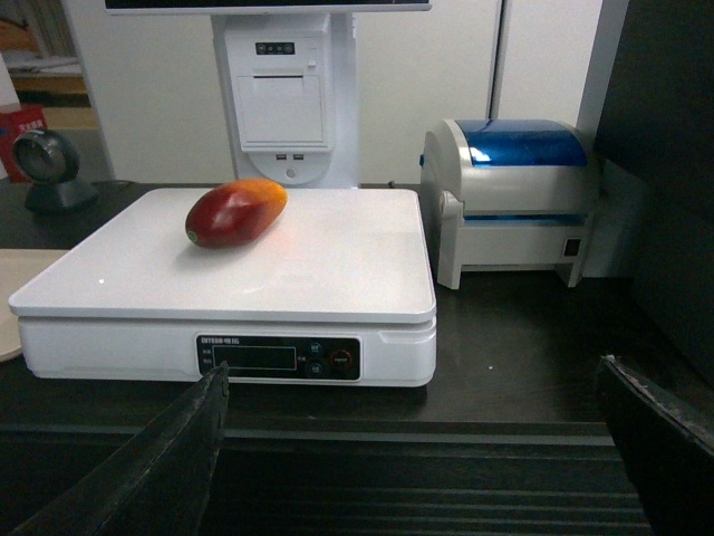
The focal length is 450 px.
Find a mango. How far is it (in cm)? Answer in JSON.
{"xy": [235, 213], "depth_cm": 41.7}
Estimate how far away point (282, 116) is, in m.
0.586
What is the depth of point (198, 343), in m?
0.361
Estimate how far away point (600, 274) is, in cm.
55.3
